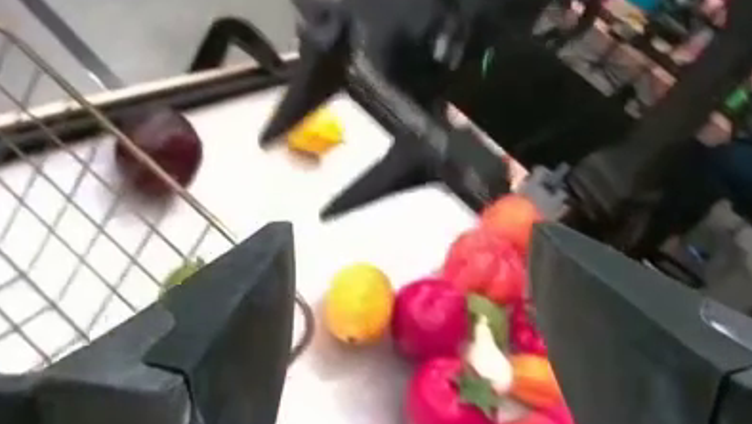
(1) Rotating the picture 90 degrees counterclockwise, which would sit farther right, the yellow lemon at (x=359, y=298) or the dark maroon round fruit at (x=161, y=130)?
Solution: The yellow lemon
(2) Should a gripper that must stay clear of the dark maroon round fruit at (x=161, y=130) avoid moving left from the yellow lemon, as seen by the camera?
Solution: Yes
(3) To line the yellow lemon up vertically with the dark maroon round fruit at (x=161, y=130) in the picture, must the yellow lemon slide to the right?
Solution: No
